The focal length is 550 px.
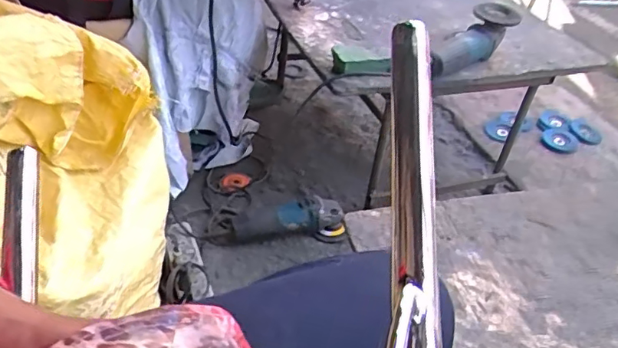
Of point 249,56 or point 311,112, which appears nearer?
point 249,56

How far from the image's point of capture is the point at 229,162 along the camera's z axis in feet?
4.74

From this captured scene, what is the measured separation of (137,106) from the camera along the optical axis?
1.01 m

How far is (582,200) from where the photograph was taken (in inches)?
29.15

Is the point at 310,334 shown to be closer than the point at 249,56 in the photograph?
Yes

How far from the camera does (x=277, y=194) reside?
138.5 cm

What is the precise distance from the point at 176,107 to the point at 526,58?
2.513ft

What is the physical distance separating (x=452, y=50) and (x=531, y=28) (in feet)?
1.09

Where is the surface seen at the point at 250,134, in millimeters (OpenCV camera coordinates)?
(-160, -108, 1506)

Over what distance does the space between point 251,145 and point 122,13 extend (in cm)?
49.9

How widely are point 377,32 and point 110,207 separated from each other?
70.4 centimetres

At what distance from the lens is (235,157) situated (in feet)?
4.76

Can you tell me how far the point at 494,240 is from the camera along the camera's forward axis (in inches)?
26.29

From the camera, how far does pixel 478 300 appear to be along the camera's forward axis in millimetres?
586

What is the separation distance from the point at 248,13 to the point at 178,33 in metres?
0.18

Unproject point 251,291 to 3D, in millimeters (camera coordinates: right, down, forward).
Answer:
(-42, 87, 407)

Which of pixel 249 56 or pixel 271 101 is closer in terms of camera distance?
pixel 249 56

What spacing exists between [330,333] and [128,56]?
82.9 centimetres

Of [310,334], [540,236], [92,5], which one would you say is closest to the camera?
[310,334]

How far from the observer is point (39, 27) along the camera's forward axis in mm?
925

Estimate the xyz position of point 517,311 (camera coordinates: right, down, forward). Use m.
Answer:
(0.219, 0.144, 0.577)

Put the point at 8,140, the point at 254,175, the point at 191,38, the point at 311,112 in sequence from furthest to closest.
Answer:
the point at 311,112 > the point at 254,175 > the point at 191,38 > the point at 8,140

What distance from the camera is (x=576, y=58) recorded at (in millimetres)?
1204
